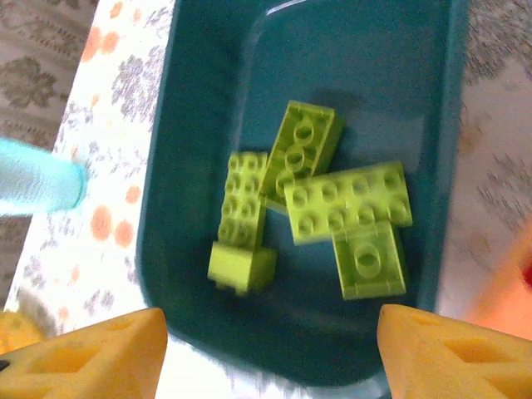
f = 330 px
> Between the dark teal tub seen at (379, 61) and the lime green brick seen at (307, 139), which sits closer to the robot's fingertips?
lime green brick
> Ignoring horizontal offset, is the dark teal tub seen at (379, 61) down or up from the small lime brick seen at (368, 253) in the frame?
up
> Is the small lime brick seen at (368, 253) placed to the left of the hand?
No.
